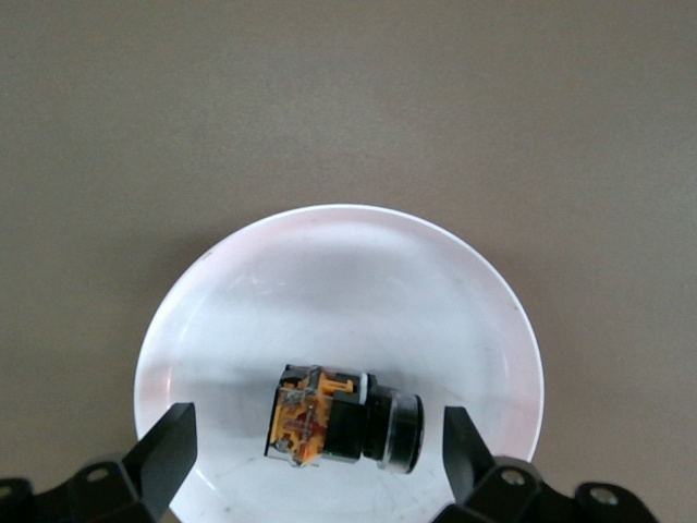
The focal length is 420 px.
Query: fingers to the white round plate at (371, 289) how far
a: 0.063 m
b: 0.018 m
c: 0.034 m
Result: a: 0.063 m
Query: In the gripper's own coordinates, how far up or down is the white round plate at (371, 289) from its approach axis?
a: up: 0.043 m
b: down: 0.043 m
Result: a: up: 0.043 m
